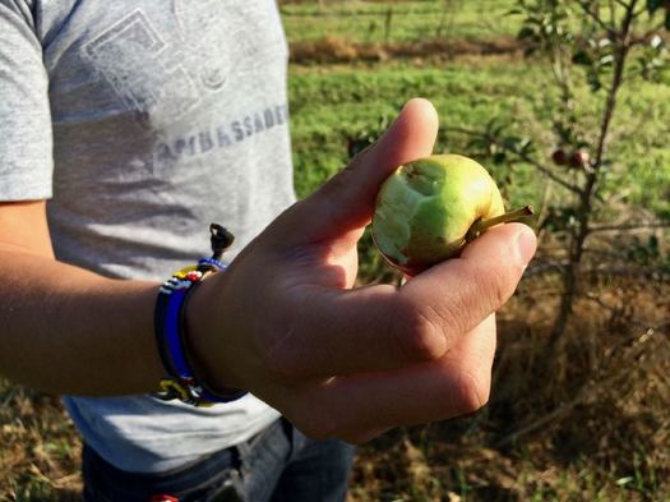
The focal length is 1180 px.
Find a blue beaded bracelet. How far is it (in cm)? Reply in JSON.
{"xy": [178, 334], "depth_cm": 49.4}
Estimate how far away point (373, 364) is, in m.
0.462
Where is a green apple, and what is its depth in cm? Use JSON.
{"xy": [435, 210], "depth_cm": 51.6}
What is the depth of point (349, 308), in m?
0.454
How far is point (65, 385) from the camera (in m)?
0.535
